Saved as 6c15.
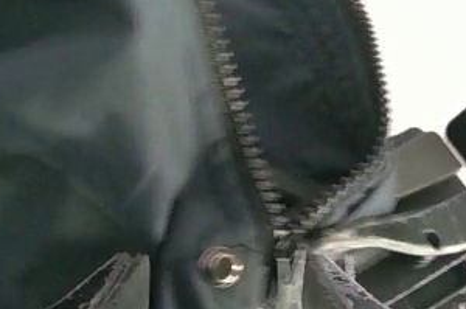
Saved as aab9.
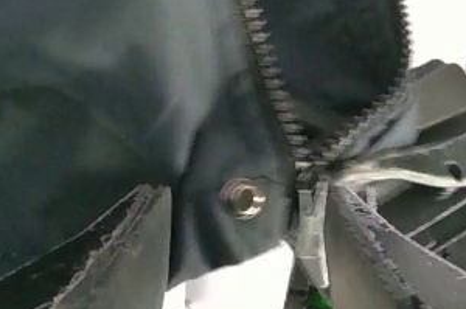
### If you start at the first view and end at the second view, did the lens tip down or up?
down

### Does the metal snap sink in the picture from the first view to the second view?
no

